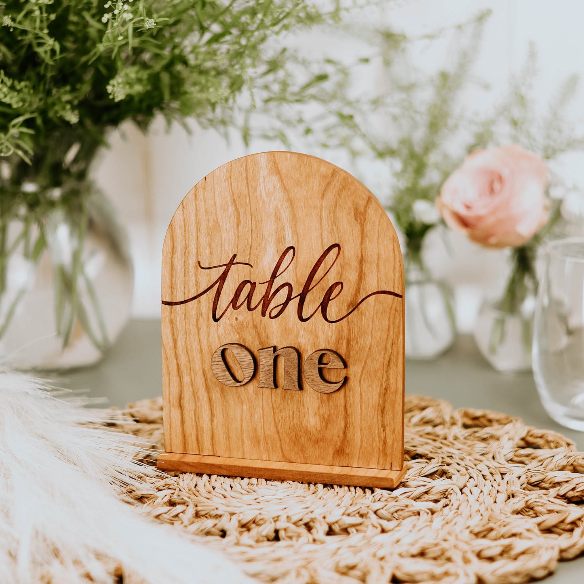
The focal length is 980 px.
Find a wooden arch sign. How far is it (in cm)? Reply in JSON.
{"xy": [282, 327], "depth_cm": 51.4}
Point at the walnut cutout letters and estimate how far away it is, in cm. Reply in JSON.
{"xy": [270, 367], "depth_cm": 51.6}
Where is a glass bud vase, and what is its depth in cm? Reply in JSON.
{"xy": [510, 318], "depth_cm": 69.9}
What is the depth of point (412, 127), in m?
0.756
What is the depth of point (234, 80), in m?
0.611
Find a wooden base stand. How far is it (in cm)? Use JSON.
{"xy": [279, 469], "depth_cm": 51.3}
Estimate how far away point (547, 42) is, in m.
0.750
